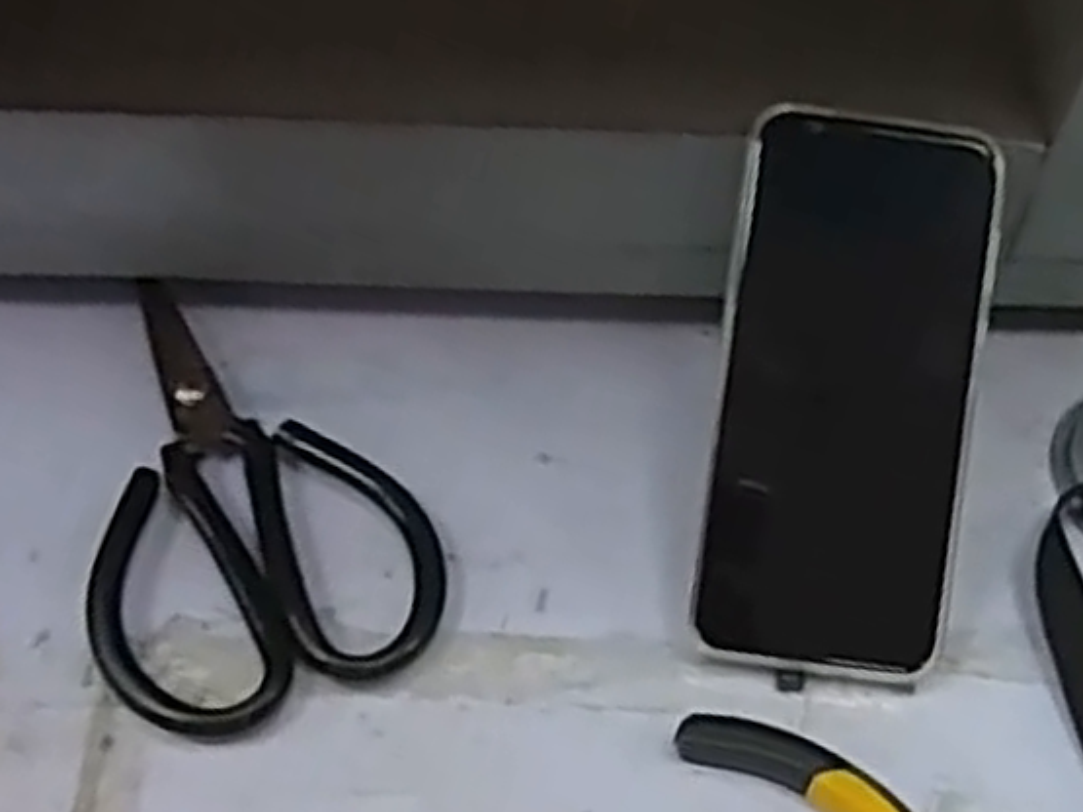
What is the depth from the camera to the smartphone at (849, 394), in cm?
41.5
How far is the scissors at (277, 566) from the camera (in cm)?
43.1
